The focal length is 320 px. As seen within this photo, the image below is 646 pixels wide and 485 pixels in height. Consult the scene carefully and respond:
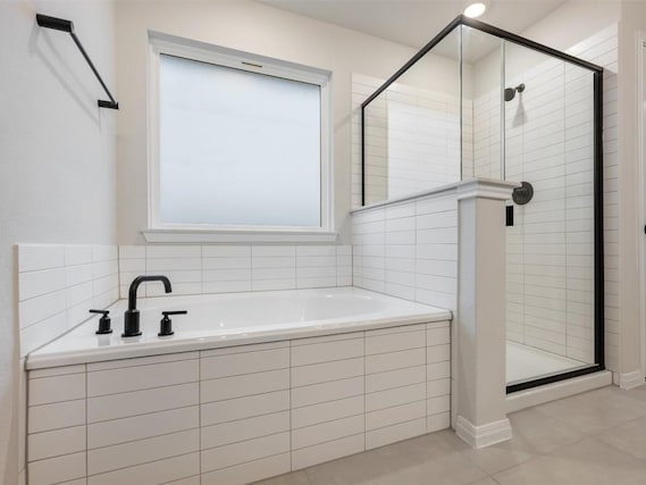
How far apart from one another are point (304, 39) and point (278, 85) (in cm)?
38

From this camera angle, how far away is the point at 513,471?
1.14 metres

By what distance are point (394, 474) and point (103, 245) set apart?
1.70m

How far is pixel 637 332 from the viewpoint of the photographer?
185 centimetres

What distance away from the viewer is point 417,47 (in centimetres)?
264

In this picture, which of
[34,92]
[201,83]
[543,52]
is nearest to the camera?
[34,92]

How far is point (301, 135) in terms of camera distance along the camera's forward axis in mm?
2433

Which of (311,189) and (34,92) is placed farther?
(311,189)

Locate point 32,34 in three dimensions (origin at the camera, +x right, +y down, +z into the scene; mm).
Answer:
(-920, -659, 1066)

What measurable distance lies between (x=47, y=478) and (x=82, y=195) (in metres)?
1.03

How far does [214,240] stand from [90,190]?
74 centimetres

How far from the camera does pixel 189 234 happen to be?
2069 millimetres

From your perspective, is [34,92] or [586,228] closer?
[34,92]

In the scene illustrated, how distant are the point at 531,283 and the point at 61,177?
2.76 m

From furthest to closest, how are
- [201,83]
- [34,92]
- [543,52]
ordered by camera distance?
[201,83]
[543,52]
[34,92]

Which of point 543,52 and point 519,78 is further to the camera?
point 519,78

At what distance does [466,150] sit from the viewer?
1902 millimetres

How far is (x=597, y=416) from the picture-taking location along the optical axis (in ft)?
4.93

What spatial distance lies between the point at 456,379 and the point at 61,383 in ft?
4.72

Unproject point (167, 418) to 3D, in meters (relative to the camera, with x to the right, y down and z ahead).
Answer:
(-0.50, 0.57, 1.06)

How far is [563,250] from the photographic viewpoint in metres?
2.11

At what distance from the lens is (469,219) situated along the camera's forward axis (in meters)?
1.36

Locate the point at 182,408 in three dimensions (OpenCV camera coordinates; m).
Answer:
(-0.45, 0.54, 1.07)
